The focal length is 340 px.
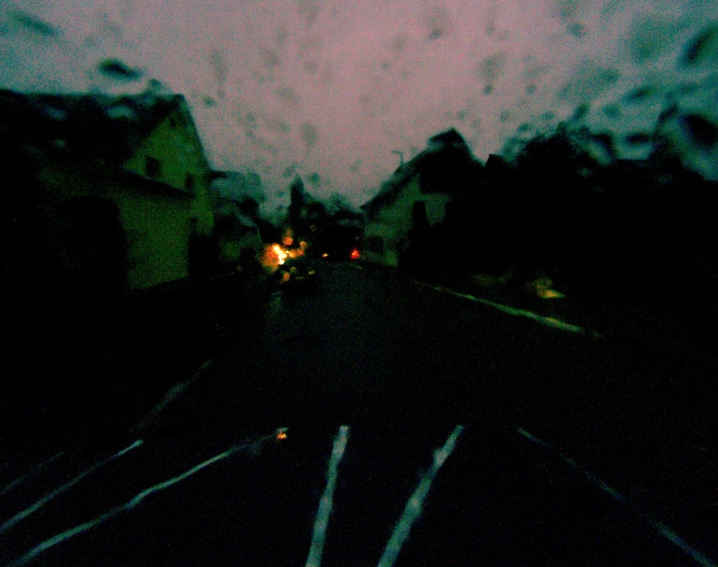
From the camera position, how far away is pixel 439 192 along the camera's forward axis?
995 inches

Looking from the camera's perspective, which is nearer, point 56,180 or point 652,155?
point 56,180

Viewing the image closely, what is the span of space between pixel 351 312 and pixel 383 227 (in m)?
21.3

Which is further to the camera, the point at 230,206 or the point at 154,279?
the point at 230,206

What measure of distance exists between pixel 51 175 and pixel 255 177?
31152 millimetres

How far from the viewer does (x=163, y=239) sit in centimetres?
1108

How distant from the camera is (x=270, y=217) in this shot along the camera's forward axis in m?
41.6

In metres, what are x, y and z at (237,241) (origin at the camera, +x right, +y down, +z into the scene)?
(-8.33, -2.88, 22.99)

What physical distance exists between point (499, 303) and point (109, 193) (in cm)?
1109

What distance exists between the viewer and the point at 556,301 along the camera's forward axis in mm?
10423

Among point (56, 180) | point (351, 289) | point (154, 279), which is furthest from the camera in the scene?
point (351, 289)

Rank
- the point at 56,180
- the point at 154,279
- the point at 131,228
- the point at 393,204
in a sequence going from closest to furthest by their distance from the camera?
1. the point at 56,180
2. the point at 131,228
3. the point at 154,279
4. the point at 393,204

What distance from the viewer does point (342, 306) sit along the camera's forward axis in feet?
35.3

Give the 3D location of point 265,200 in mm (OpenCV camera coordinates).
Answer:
(-9349, -8287, 33188)

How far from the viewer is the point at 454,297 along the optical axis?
12227 mm

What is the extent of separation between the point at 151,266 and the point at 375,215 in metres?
26.7

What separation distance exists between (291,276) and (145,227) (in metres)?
6.21

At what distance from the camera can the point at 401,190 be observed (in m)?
23.0

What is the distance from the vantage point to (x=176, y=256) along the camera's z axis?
12154 mm

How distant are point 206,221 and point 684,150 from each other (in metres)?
23.6

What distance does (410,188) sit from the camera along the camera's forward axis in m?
25.0

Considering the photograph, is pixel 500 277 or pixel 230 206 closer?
pixel 500 277

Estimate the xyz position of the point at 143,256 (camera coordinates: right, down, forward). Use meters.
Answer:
(-6.41, -0.81, 9.89)
